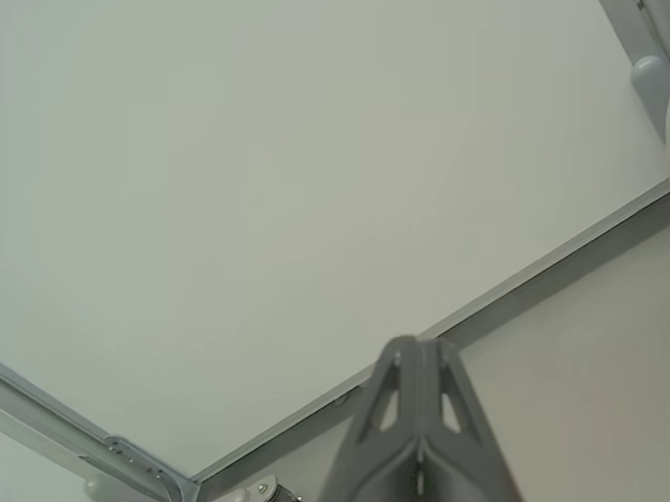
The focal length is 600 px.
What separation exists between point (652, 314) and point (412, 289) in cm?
31.4

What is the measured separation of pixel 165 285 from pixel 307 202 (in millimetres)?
239

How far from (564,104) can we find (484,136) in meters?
0.099

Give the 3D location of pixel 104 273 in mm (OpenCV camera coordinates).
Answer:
(-311, 33, 844)

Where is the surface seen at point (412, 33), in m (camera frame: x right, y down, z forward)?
(0.087, -0.238, 0.667)

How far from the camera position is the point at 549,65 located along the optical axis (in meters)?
0.672

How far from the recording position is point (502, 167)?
0.733m

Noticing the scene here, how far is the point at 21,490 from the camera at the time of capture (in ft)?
2.631

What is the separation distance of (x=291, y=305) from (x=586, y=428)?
428 mm

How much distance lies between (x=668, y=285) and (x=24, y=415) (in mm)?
931

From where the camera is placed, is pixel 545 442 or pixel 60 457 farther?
pixel 60 457

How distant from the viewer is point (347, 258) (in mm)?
810

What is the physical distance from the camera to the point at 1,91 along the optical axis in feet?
2.392

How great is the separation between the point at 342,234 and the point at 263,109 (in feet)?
0.609

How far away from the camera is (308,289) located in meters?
0.837

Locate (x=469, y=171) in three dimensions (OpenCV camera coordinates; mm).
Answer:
(169, -98, 740)

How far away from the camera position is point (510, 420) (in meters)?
0.725

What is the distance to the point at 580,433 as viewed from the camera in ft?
2.081

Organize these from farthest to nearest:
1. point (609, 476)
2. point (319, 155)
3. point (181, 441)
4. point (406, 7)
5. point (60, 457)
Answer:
point (181, 441), point (60, 457), point (319, 155), point (406, 7), point (609, 476)

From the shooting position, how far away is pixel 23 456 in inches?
32.73

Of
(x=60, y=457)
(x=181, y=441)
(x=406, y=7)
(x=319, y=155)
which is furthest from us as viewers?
(x=181, y=441)

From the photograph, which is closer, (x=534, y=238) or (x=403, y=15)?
(x=403, y=15)
